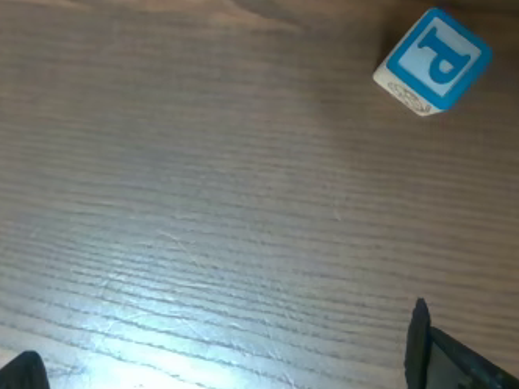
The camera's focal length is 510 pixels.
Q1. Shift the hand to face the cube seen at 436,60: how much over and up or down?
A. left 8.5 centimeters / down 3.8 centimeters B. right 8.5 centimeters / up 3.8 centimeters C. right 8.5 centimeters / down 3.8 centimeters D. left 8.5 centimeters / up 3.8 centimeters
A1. B.

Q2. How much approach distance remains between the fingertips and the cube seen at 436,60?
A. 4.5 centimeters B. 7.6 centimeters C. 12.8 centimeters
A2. C.

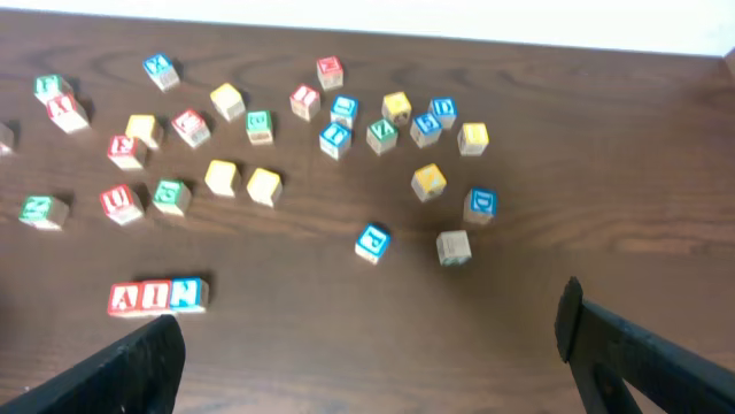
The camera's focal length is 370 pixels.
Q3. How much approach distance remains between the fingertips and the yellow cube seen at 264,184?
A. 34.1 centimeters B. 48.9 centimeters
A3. A.

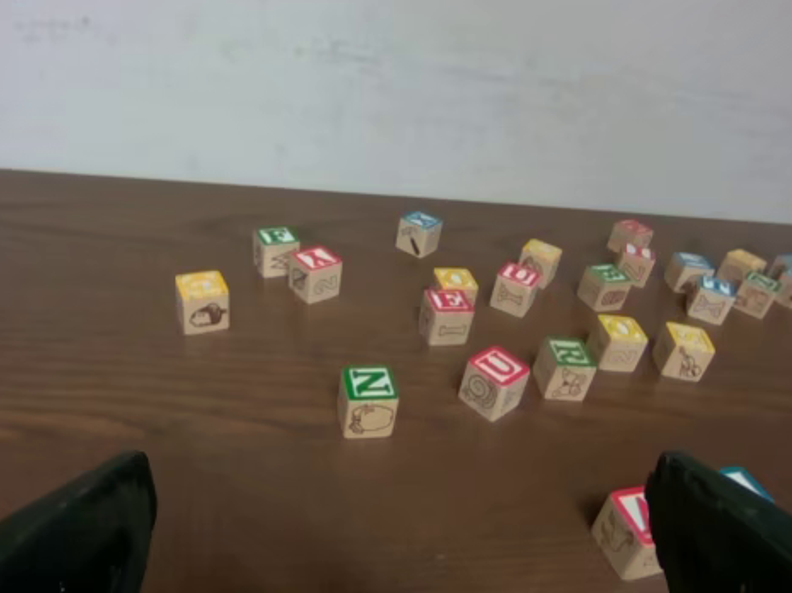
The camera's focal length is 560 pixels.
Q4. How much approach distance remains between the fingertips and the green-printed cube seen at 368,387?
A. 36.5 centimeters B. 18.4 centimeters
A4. B.

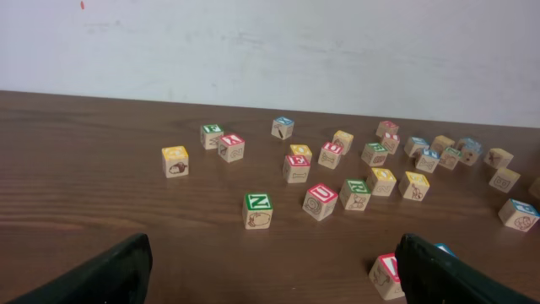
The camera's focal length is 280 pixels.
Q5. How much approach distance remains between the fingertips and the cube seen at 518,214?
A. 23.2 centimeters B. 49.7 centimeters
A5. A.

